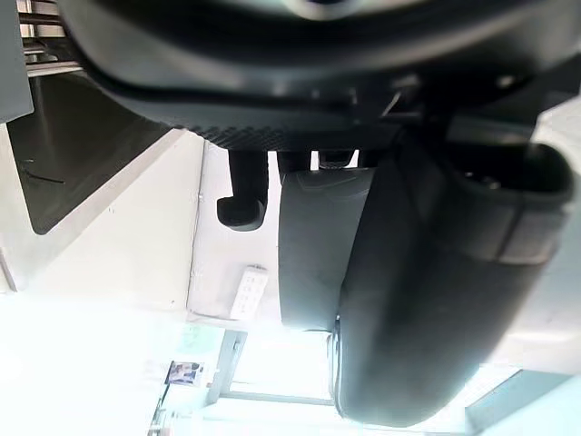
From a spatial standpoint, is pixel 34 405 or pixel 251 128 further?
pixel 34 405

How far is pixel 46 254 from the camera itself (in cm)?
16.6

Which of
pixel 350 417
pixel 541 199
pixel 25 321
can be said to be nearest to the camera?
pixel 541 199

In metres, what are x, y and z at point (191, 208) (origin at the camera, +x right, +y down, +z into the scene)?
(-0.250, -0.051, 0.605)

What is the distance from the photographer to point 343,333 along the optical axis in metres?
0.082

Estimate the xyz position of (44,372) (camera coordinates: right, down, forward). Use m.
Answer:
(-0.188, 0.103, 0.193)

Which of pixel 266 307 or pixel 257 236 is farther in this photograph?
pixel 266 307

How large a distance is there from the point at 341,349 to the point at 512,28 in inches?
3.22

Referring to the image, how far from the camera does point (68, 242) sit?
0.189 metres

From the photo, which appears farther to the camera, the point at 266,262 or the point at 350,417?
the point at 266,262

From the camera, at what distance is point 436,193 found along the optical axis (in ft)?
0.147

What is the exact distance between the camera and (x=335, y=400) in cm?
9.5

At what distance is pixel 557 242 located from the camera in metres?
0.044

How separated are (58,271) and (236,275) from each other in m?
0.645

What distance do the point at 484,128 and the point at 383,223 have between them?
0.080 ft

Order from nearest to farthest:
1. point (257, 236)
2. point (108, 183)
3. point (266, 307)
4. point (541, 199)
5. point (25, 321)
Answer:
point (541, 199)
point (25, 321)
point (108, 183)
point (257, 236)
point (266, 307)

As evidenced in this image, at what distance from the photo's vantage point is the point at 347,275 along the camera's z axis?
0.086m

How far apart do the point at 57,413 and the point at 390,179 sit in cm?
33.3

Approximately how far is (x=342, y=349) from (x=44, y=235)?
18.7cm

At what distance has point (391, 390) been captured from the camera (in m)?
0.069

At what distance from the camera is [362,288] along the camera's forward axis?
0.069 m

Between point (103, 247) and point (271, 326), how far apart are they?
809mm

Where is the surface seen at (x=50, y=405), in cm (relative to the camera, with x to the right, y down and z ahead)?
(-20.3, 14.0, 21.2)
